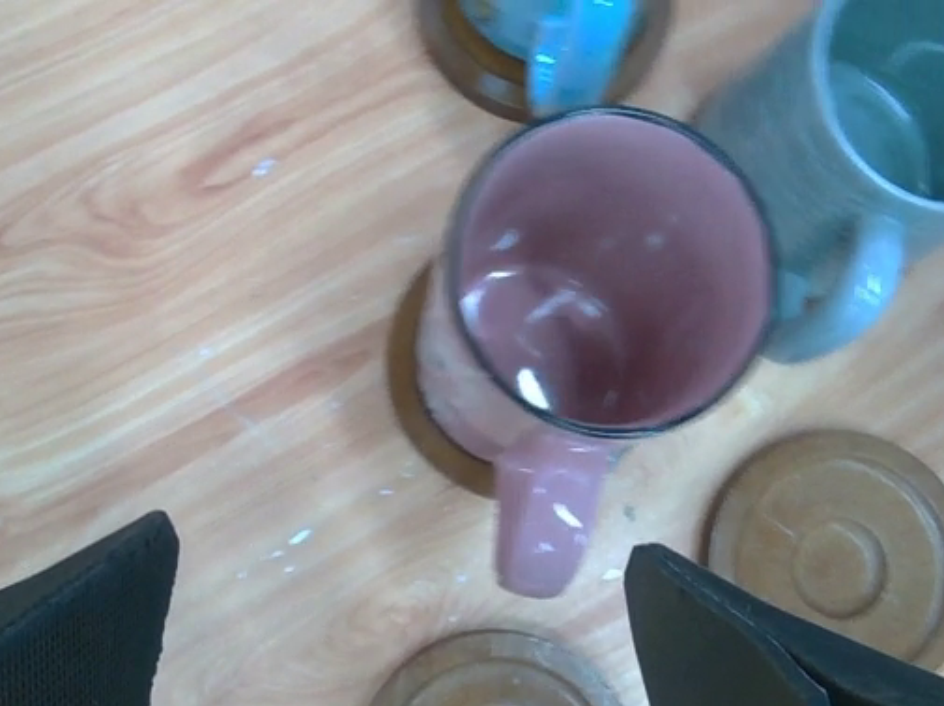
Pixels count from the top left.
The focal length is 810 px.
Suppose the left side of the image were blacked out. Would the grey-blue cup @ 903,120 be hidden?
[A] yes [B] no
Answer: [B] no
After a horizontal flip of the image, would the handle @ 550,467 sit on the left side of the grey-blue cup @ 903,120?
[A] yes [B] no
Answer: [B] no
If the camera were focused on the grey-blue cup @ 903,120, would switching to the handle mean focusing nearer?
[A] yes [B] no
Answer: [A] yes
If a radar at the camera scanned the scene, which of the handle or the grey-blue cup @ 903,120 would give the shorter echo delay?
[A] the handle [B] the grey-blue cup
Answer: [A] the handle
